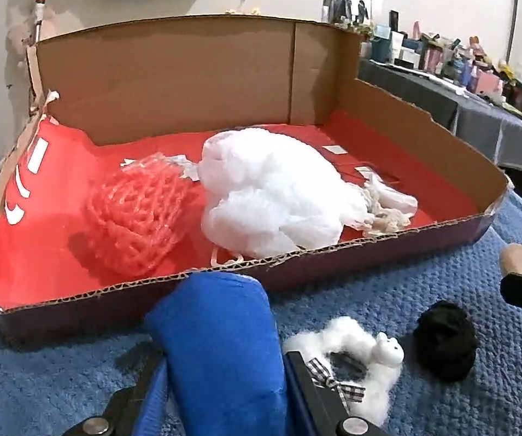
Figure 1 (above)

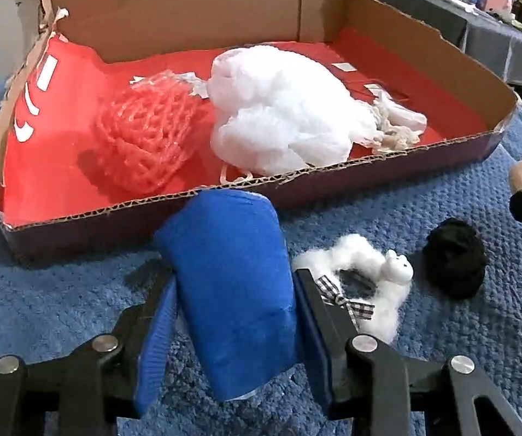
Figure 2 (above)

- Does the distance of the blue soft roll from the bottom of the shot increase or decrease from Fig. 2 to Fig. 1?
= decrease
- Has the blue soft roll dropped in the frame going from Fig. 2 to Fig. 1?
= yes
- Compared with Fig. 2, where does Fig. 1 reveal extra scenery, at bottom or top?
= top
